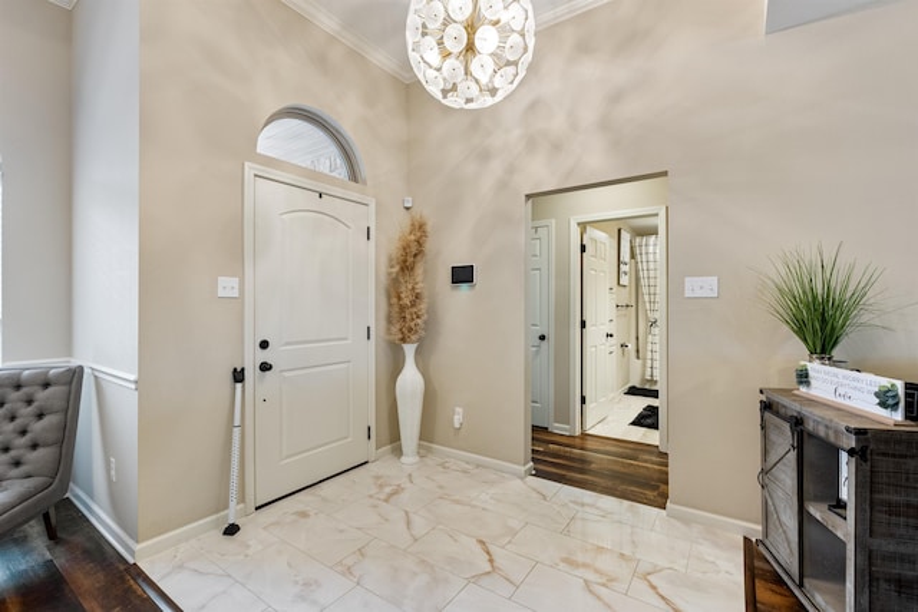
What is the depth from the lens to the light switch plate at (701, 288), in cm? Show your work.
Opposite edges: (684, 287), (718, 287)
Actual span parallel to the image plane ≈ 20.2 cm
Span in the image = 718 - 684 = 34 px
Focal length ≈ 400 px
Distance from the camera = focal length · actual span / span in the image = 400 · 20.2 / 34 = 237.6 cm
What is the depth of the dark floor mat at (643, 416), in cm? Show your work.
Opposite edges: (629, 424), (658, 424)
Actual span parallel to the image plane ≈ 33.3 cm
Span in the image = 658 - 629 = 29 px
Distance from the camera = focal length · actual span / span in the image = 400 · 33.3 / 29 = 459.3 cm
